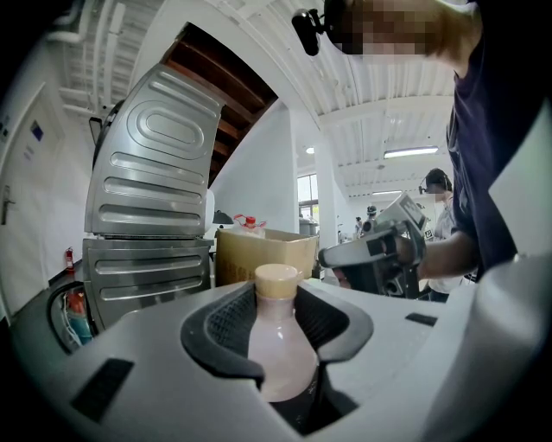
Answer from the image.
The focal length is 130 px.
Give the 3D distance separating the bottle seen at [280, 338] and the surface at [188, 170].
about 633 mm

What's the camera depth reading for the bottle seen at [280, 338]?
about 93 mm

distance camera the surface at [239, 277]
about 718 mm

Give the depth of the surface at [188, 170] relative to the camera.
about 482 mm

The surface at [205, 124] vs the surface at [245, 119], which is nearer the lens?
the surface at [205, 124]

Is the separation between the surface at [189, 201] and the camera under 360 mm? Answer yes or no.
no

